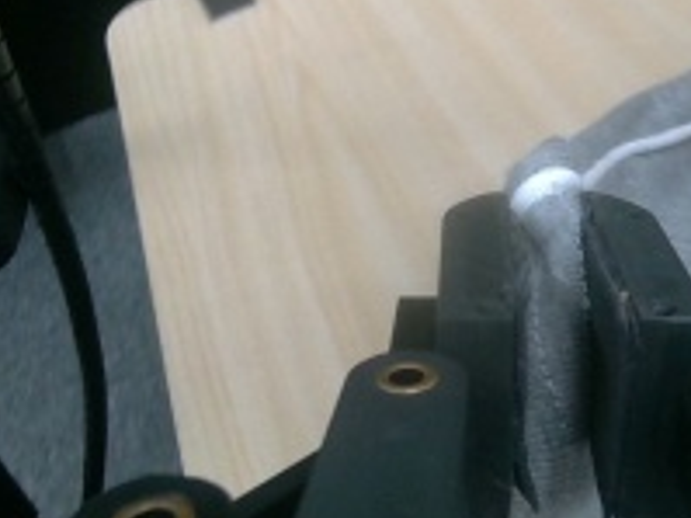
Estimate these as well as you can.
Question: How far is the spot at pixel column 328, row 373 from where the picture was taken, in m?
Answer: 0.227 metres

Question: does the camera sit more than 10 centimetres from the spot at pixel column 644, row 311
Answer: nope

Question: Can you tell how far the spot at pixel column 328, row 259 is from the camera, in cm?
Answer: 25.6 centimetres

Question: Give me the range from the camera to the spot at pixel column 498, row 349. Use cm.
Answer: 7.8 centimetres

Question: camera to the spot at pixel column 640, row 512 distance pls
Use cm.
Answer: 7.9 centimetres

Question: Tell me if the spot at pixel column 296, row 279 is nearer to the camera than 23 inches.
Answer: yep

